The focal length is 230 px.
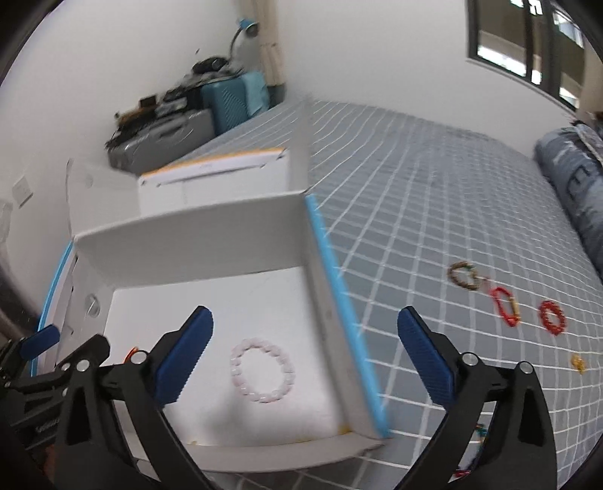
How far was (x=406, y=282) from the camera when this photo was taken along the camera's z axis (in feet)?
1.004

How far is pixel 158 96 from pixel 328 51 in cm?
85.0

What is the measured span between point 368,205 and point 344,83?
92.3cm

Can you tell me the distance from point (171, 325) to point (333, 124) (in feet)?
2.994

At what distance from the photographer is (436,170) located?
2.026 feet

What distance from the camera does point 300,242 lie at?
0.287 metres

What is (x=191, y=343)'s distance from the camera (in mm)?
82

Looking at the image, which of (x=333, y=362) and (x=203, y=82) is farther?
(x=203, y=82)

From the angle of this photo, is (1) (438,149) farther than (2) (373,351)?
Yes

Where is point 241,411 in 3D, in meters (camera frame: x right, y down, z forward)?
(-0.068, 0.171, 0.188)

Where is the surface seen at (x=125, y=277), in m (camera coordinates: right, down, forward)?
(-0.276, 0.048, 0.269)

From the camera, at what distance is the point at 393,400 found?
0.627ft

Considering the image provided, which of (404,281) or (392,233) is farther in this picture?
(392,233)

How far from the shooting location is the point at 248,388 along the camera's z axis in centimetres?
20.6

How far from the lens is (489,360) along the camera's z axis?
0.658ft

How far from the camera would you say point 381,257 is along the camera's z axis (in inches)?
13.52

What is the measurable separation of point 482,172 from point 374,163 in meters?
0.435

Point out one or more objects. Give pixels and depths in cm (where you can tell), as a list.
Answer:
- pale pink bead bracelet (263, 371)
- grey checked bedspread (433, 196): 50.0 cm
- brown bead bracelet (464, 276)
- red bead bracelet (552, 317)
